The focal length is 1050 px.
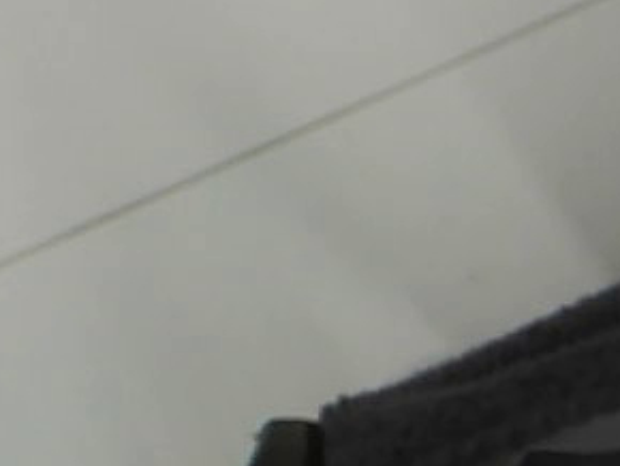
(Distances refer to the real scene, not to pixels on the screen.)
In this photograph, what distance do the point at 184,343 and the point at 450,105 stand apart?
0.206m

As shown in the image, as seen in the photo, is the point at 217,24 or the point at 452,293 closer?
the point at 452,293

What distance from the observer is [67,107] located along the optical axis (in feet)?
2.036

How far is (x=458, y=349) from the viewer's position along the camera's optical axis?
21.59 inches

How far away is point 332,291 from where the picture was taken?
56.5 cm

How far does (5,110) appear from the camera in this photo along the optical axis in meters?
0.621

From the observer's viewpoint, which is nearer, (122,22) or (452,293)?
(452,293)

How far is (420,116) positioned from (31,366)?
0.257 meters

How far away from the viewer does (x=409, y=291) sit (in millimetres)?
563

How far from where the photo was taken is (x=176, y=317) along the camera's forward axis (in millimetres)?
562

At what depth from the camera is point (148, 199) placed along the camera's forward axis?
0.594 meters

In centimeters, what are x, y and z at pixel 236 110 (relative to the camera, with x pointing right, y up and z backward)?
(-4.3, 7.2, -61.6)

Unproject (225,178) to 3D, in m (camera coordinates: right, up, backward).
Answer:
(-0.048, 0.031, -0.597)

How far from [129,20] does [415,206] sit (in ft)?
0.702

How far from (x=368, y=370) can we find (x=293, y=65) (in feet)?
0.640

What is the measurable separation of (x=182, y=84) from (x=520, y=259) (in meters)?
0.223

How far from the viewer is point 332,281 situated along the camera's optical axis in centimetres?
56.8

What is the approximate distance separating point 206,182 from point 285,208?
48mm

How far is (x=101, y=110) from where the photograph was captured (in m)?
0.619

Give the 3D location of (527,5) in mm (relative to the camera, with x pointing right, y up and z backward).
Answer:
(132, 139, -642)
